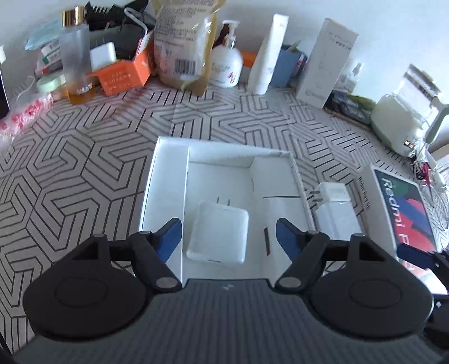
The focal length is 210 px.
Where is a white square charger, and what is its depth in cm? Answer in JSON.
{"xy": [217, 234], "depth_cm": 18.1}
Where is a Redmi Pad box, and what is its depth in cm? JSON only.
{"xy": [404, 210], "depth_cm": 24.3}
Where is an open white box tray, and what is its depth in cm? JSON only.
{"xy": [165, 179], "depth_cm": 20.6}
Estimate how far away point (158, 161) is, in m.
0.22
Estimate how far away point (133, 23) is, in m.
0.34
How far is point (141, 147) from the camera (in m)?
0.26
